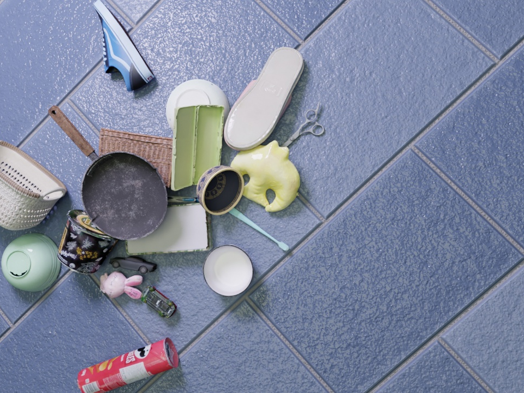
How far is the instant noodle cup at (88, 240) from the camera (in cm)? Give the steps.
Edges: (68, 212), (115, 245)
Physical size parallel to the image plane ≈ 13.6 cm
Size in pixels = √((115 - 68)² + (245 - 212)²) = 57 px
Focal length ≈ 500 px
Distance from the camera = focal length · physical size / size in pixels = 500 · 13.6 / 57 = 119.3 cm
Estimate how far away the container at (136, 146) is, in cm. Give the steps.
Edges: (98, 151), (171, 162)
Physical size parallel to the image plane ≈ 17.2 cm
Size in pixels = √((171 - 98)² + (162 - 151)²) = 74 px
Distance from the camera = focal length · physical size / size in pixels = 500 · 17.2 / 74 = 116.2 cm
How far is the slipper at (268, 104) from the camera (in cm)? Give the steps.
Edges: (299, 52), (230, 147)
Physical size parallel to the image plane ≈ 26.9 cm
Size in pixels = √((299 - 230)² + (147 - 52)²) = 117 px
Distance from the camera = focal length · physical size / size in pixels = 500 · 26.9 / 117 = 115.0 cm
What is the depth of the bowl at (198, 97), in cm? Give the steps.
Edges: (165, 112), (227, 97)
Physical size parallel to the image plane ≈ 14.8 cm
Size in pixels = √((227 - 165)² + (112 - 97)²) = 64 px
Distance from the camera = focal length · physical size / size in pixels = 500 · 14.8 / 64 = 115.6 cm
